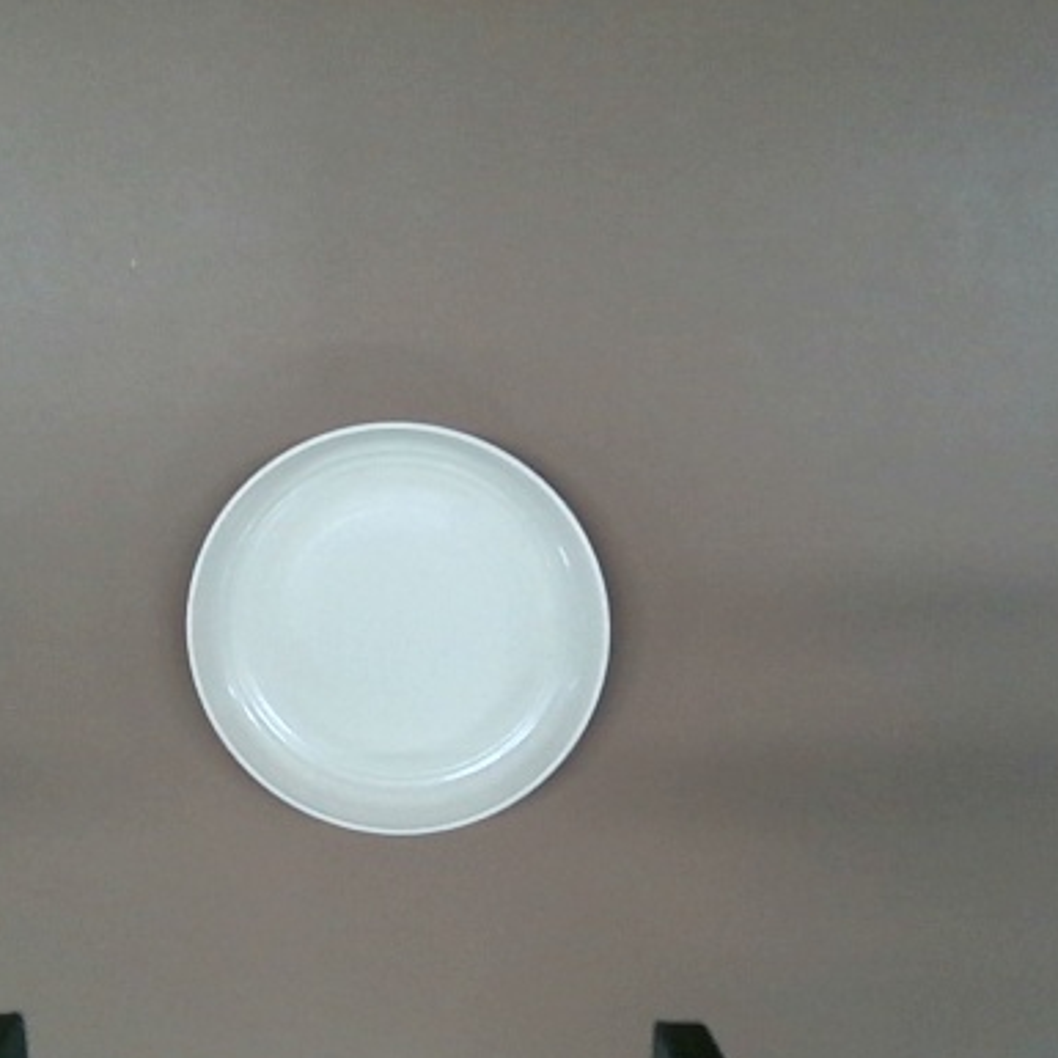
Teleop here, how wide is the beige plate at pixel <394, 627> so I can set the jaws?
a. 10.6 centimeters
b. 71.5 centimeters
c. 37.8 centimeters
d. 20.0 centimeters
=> d
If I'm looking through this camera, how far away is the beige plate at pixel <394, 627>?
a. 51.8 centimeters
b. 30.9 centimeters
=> a
